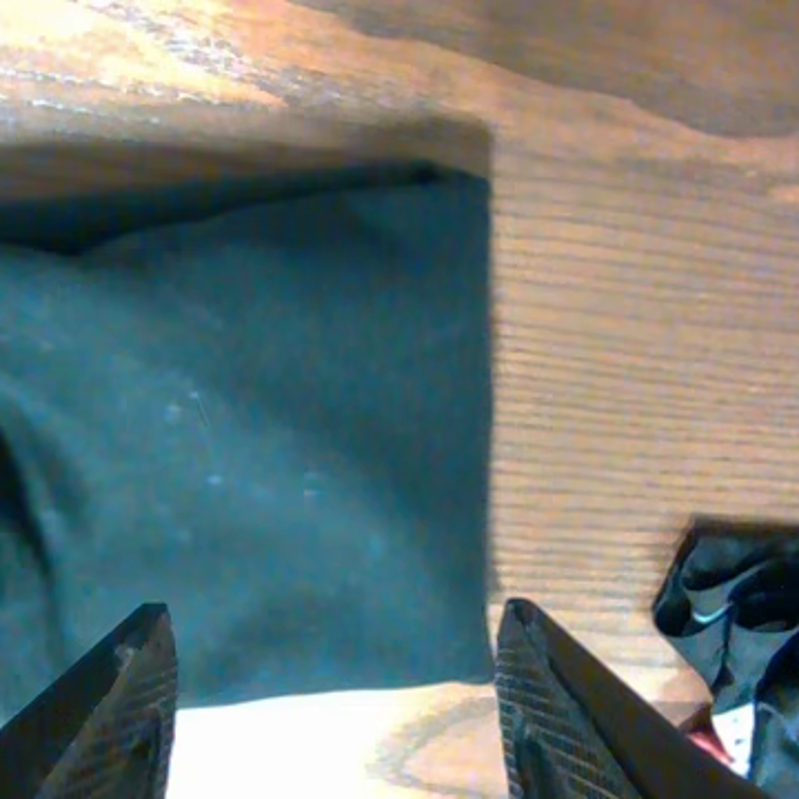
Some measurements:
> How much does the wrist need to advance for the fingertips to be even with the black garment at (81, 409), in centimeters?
9.7 centimeters
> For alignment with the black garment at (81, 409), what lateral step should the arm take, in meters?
0.066 meters to the left
